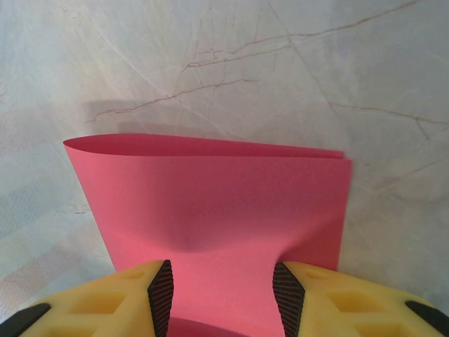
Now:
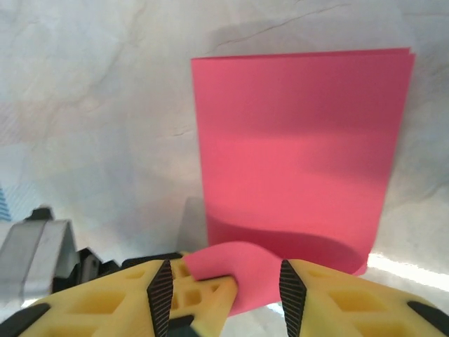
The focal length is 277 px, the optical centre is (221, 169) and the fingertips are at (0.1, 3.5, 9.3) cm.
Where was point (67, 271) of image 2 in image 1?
out of view
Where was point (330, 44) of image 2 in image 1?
[238, 131]
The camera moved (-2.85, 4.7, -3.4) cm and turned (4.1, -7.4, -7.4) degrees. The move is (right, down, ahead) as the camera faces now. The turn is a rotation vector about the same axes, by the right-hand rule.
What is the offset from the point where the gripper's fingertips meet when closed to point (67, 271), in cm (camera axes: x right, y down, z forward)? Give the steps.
Match in image 1: out of view, so can't triangulate
Estimated depth ≈ 14.0 cm
Right of the camera = (x − centre x) × depth / focal length = (67 − 221) × 14.0 / 277 = -7.8 cm
Down from the camera = (y − centre y) × depth / focal length = (271 − 169) × 14.0 / 277 = 5.2 cm
From the fingertips = (right, down, depth) − fingertips = (-7.8, 5.2, 14.0) − (0.1, 3.5, 9.3) = (-7.9, 1.7, 4.7) cm
Would closing now pinch that exact spot? no
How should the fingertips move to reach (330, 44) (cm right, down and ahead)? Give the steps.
Match in image 1: (238, 131)
Lens distortion: small
Corrected for the turn = (238, 131) rotated by (-4.1, 7.4, 7.4) degrees = (278, 155)
Disparity in y = 155 − 44 = 111 px
Pixels from centre = 155 − 169 = -14 px
Depth = (focal length × move down − pixels from centre × move ahead) / disparity = (277 × 4.7 − (-14) × (-3.4)) / 111 = (1301.9 − 47.6) / 111 = 1254.3 / 111 = 11.3 cm
Right of the camera = (x − centre x) × depth / focal length = (330 − 221) × 11.3 / 277 = 4.4 cm
Down from the camera = (y − centre y) × depth / focal length = (44 − 169) × 11.3 / 277 = -5.1 cm
From the fingertips = (right, down, depth) − fingertips = (4.4, -5.1, 11.3) − (0.1, 3.5, 9.3) = (4.3, -8.6, 2.0) cm
Would closing now pinch that exact spot? no
